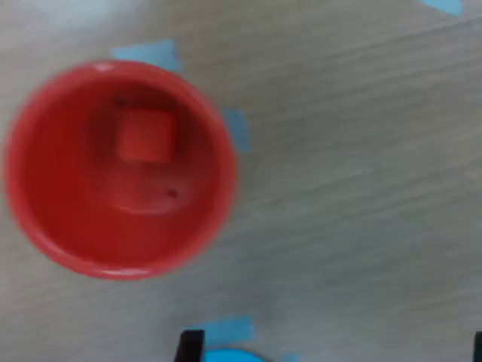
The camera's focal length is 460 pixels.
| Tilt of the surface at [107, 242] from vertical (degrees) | 1 |
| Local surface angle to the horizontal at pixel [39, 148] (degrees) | 82 |
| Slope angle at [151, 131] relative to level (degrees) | 6 |
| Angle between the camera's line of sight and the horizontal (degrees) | 74 |
